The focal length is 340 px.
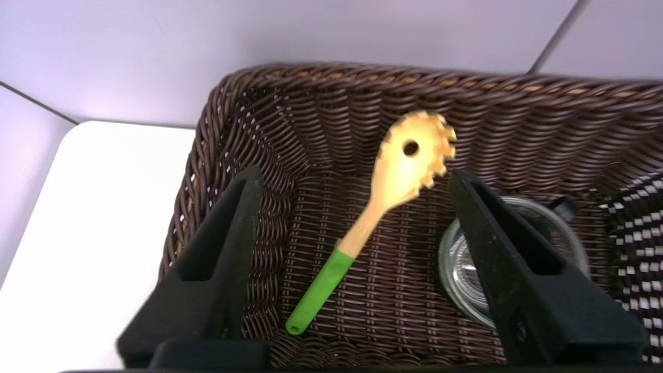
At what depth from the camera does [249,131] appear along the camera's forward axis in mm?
211

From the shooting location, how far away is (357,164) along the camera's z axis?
0.882 ft

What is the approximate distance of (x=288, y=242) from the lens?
0.262 m

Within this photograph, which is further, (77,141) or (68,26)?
(77,141)

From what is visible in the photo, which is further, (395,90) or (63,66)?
(63,66)

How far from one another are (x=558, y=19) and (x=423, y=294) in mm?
180

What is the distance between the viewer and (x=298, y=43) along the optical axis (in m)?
0.186

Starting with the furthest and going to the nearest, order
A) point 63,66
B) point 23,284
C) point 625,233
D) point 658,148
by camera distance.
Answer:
1. point 23,284
2. point 63,66
3. point 625,233
4. point 658,148

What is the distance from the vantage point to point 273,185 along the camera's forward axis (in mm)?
241

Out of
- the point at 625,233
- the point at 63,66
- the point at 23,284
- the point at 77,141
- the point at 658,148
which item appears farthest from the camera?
the point at 77,141

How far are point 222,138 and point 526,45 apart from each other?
0.166 metres

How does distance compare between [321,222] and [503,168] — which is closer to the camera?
[503,168]

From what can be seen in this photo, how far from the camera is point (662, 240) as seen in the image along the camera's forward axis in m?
0.199

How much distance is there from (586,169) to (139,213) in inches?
14.06

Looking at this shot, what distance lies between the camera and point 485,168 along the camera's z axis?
23.5 centimetres

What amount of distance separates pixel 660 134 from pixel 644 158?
0.074ft

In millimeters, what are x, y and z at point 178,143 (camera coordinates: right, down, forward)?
(-146, -43, 320)

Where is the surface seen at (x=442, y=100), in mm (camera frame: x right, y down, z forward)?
(62, -49, 185)

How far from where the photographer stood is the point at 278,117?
0.221m

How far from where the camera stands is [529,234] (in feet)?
0.303

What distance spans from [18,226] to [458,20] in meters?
0.405

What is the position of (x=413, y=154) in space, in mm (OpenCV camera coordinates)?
(51, -22, 209)

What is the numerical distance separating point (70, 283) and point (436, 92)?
0.338 meters
